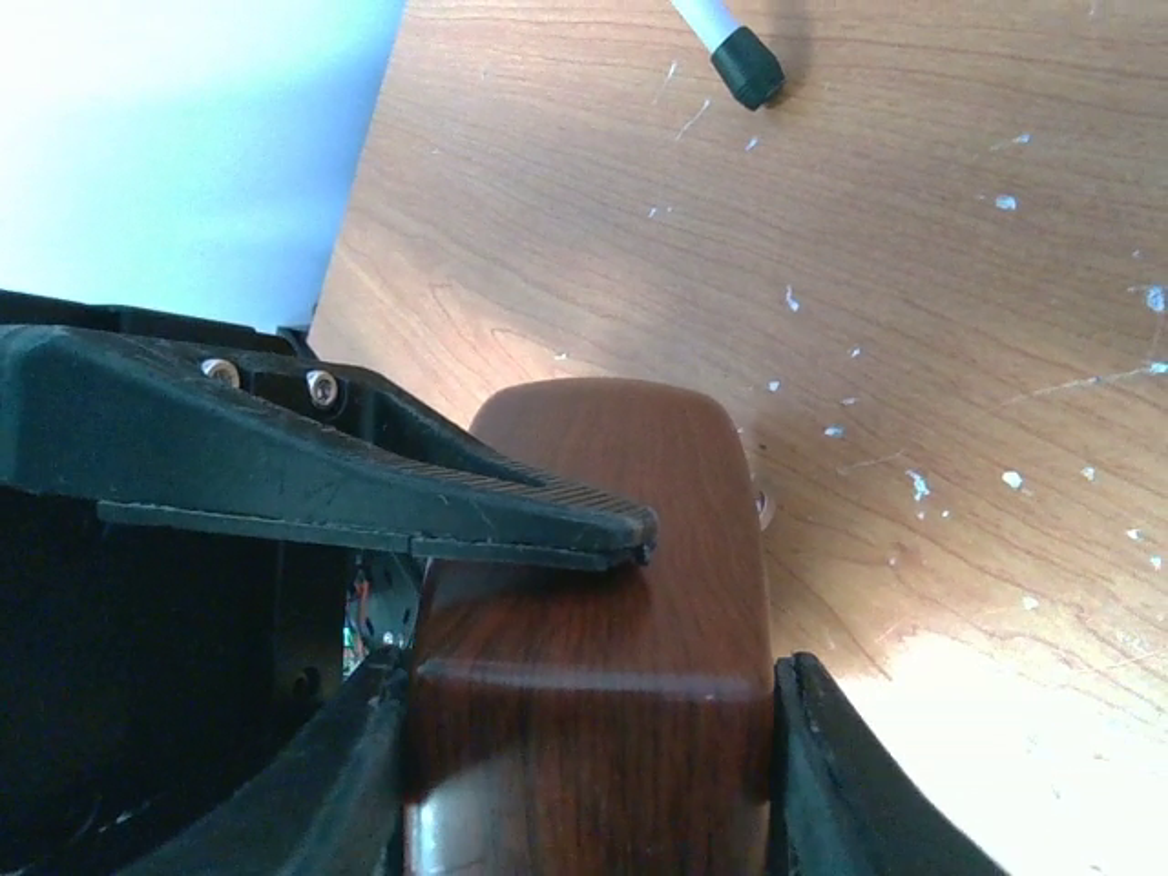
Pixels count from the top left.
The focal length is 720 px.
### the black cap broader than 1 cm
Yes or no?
yes

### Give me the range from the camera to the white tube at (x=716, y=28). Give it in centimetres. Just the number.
25.9

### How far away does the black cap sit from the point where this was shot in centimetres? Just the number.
26.0

